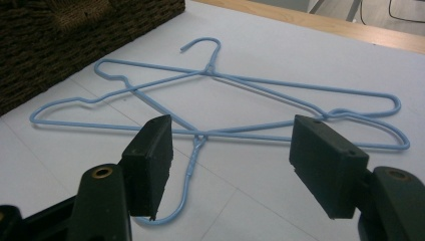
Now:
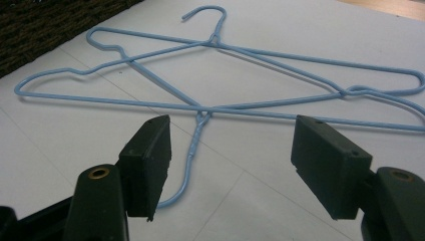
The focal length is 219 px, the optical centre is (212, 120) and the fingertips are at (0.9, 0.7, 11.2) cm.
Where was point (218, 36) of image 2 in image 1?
[213, 65]
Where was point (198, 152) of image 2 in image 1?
[195, 172]
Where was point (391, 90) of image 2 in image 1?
[368, 113]
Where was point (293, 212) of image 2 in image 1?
[281, 226]
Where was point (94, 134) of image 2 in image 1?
[101, 157]
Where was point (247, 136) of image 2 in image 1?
[239, 157]
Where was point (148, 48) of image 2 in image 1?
[150, 78]
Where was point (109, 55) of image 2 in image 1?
[115, 85]
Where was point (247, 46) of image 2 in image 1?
[239, 74]
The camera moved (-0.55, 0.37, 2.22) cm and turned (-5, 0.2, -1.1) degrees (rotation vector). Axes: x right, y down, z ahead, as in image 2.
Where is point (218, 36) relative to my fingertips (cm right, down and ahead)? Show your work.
Same point in image 1: (213, 65)
Lens distortion: small
Corrected for the turn = (213, 65) rotated by (5, -0.2, 1.1) degrees = (214, 44)
Disparity in y = 44 − 36 = 8 px, too small to triangulate
Depth by eye ≈ 27.4 cm
Right of the camera = (x − centre x) × depth ÷ focal length = (218 − 212) × 27.4 ÷ 219 = 0.8 cm
Down from the camera = (y − centre y) × depth ÷ focal length = (36 − 120) × 27.4 ÷ 219 = -10.5 cm
Offset = (right, down, depth) − fingertips = (0.8, -10.5, 27.4) − (0.9, 0.7, 11.2) = (-0.1, -11.2, 16.2) cm
Between the fingers? no
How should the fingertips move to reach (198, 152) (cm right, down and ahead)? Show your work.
Same point in image 1: (195, 172)
Lens distortion: small
Corrected for the turn = (195, 172) rotated by (5, -0.2, 1.1) degrees = (194, 152)
Disparity in x = 194 − 198 = -4 px, too small to triangulate
Depth by eye ≈ 18.4 cm
Right of the camera = (x − centre x) × depth ÷ focal length = (198 − 212) × 18.4 ÷ 219 = -1.2 cm
Down from the camera = (y − centre y) × depth ÷ focal length = (152 − 120) × 18.4 ÷ 219 = 2.7 cm
Offset = (right, down, depth) − fingertips = (-1.2, 2.7, 18.4) − (0.9, 0.7, 11.2) = (-2.1, 2.0, 7.2) cm
Between the fingers? no
